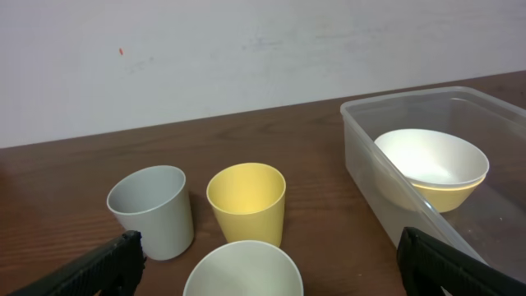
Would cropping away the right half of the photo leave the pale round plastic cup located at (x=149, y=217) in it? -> Yes
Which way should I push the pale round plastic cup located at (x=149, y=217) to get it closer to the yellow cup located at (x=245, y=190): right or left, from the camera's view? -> Right
